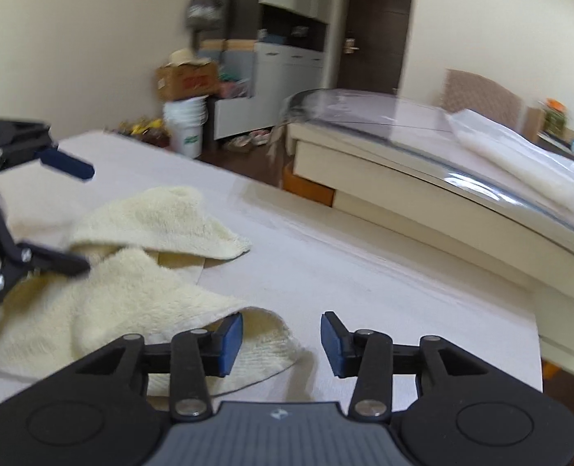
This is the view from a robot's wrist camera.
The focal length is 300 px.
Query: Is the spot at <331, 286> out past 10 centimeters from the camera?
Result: Yes.
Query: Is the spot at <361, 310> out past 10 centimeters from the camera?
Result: Yes.
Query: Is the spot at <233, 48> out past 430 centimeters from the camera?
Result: No.
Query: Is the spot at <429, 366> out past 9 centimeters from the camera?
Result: No.
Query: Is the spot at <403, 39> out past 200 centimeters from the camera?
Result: Yes.
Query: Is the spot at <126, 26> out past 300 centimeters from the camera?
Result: No.
